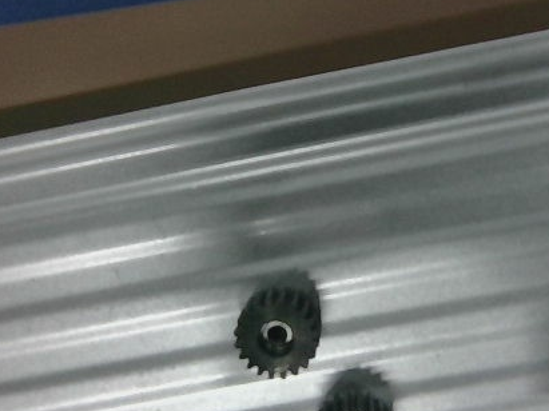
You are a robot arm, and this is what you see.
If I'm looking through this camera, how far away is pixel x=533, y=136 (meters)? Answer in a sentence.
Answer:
From where the picture was taken, pixel x=533, y=136 is about 0.152 m away.
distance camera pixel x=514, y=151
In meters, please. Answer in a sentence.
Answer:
The distance between the camera and pixel x=514, y=151 comes out to 0.153 m.
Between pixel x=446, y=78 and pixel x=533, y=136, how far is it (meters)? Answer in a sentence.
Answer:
From pixel x=533, y=136 to pixel x=446, y=78 it is 0.027 m.
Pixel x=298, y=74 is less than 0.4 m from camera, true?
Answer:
yes
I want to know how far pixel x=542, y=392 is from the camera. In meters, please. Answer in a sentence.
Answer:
As far as I can tell, pixel x=542, y=392 is 0.159 m from the camera.
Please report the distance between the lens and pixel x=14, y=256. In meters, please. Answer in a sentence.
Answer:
The range from the camera to pixel x=14, y=256 is 0.172 m.
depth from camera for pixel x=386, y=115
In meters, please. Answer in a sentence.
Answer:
Seen from the camera, pixel x=386, y=115 lies at a depth of 0.156 m.
